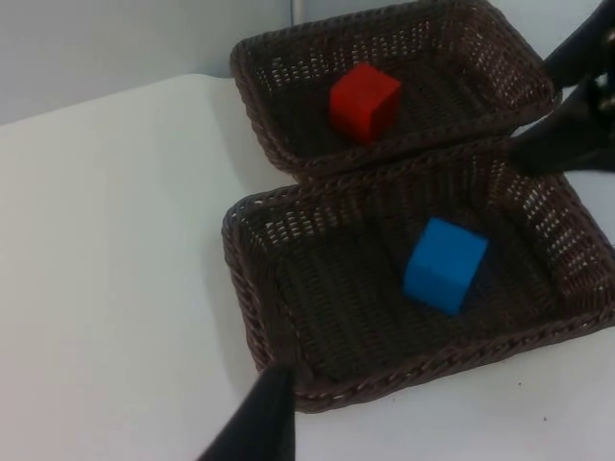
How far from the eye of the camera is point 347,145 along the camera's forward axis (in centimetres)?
59.5

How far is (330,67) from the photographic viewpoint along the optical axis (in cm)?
64.1

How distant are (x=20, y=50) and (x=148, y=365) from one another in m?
0.338

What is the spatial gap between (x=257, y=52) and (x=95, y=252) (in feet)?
0.840

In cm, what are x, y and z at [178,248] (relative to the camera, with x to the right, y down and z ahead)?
(-12.4, 0.6, 54.7)

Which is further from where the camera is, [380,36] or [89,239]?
[380,36]

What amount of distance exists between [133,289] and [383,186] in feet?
0.785

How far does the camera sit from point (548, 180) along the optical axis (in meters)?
0.511

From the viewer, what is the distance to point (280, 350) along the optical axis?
434mm

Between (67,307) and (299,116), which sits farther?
(299,116)

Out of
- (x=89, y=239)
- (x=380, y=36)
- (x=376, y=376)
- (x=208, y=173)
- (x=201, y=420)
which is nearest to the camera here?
(x=376, y=376)

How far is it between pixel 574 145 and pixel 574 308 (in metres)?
0.220

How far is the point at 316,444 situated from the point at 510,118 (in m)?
0.335

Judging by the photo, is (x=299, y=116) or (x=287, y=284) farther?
(x=299, y=116)

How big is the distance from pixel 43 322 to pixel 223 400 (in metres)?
0.173

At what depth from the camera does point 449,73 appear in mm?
655

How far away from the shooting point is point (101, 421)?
45.8 cm

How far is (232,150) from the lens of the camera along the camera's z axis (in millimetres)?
616

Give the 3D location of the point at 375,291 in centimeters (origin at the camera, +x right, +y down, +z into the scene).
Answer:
(5.5, 4.3, 50.5)

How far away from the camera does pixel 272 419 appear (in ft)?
0.304

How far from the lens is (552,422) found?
45.5cm

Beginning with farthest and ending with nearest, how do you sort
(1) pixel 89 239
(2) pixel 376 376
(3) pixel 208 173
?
(3) pixel 208 173, (1) pixel 89 239, (2) pixel 376 376

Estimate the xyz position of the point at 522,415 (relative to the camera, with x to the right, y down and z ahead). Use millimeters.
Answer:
(162, 134, 458)
